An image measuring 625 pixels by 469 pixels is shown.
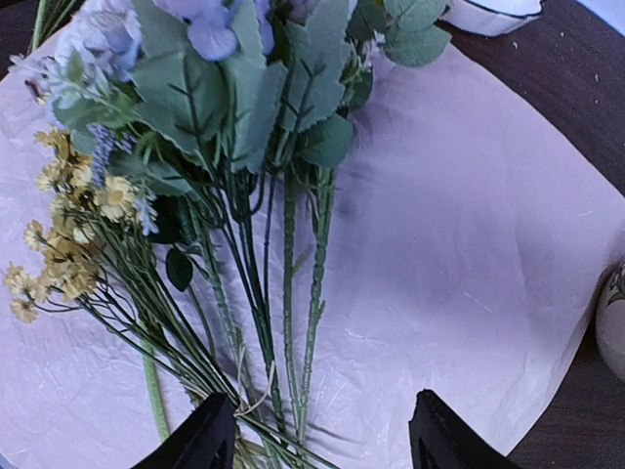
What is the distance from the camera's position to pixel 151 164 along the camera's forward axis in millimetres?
127

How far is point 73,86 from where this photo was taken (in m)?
0.100

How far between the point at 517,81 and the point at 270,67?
0.242 m

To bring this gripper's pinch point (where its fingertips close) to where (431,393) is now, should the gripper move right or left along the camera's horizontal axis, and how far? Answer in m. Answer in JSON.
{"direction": "right", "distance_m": 0.031}

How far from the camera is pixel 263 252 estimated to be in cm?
20.4

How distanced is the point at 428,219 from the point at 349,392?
0.407ft

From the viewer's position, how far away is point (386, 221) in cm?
21.0

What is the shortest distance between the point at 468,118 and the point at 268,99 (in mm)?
176

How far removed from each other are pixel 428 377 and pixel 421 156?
0.149 meters

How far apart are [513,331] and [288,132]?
19.9cm

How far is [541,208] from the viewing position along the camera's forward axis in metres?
0.212

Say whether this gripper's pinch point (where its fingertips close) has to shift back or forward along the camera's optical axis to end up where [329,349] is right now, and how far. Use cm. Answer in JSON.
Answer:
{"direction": "forward", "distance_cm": 10.8}

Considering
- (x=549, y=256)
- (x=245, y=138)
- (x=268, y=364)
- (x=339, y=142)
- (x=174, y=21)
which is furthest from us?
(x=549, y=256)

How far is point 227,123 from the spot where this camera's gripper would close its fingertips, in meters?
0.109

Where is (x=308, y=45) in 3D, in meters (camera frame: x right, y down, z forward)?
(-0.004, -0.075, 0.118)

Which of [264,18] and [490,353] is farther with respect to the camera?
[490,353]

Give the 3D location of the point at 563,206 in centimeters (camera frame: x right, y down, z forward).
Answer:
(19.5, -2.0, 21.1)

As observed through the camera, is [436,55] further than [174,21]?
Yes

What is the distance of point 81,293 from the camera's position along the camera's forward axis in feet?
0.546

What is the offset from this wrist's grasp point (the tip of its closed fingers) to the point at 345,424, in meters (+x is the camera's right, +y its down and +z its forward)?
(0.017, 0.072, 0.101)

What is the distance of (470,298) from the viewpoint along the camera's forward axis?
0.670 feet

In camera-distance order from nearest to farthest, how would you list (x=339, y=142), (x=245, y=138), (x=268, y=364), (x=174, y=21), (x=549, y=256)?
1. (x=174, y=21)
2. (x=245, y=138)
3. (x=339, y=142)
4. (x=268, y=364)
5. (x=549, y=256)

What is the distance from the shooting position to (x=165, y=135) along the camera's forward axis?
0.100 metres

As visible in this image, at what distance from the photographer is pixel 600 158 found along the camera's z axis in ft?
0.738

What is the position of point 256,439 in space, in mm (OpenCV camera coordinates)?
(-41, 139, 191)

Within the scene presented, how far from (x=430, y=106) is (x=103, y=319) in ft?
0.887
